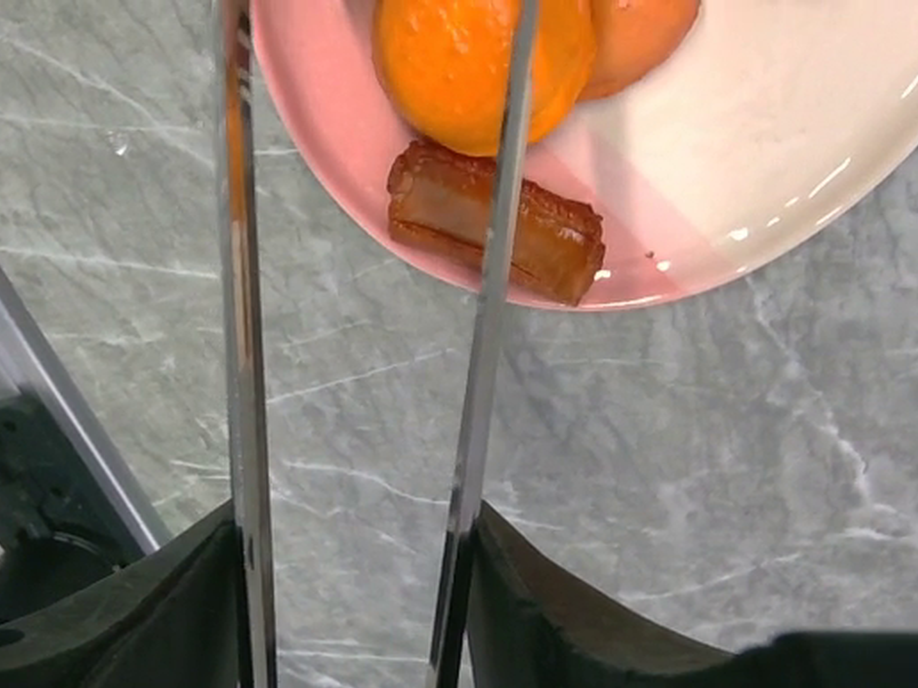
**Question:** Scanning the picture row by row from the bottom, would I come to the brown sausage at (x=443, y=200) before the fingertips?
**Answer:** no

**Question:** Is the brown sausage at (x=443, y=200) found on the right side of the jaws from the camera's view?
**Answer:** yes

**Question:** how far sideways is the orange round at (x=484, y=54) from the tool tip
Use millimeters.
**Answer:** 31 right

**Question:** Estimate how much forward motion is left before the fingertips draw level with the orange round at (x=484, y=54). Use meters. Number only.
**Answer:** 0.106

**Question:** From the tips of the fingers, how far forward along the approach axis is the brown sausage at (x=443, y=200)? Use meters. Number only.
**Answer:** 0.117

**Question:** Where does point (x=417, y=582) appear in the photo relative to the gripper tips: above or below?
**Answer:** below

